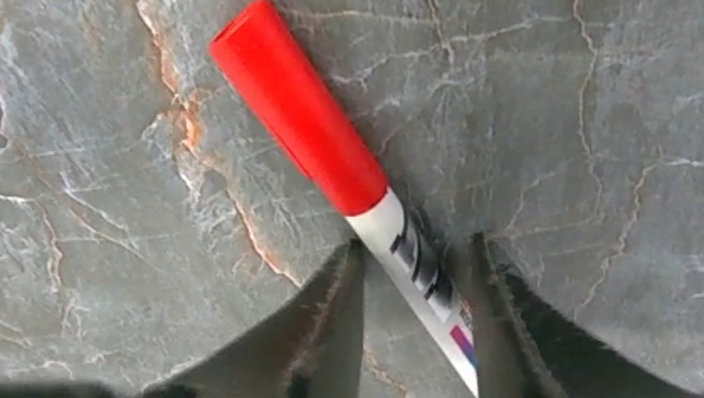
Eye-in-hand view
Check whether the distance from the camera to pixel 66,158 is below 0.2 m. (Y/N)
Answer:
Y
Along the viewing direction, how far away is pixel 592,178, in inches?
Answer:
5.6 in
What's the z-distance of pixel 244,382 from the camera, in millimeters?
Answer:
73 mm
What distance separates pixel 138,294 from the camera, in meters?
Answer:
0.171 m
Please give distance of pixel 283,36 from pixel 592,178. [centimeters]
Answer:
6.7 cm
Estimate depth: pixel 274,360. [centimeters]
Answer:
8.0 cm
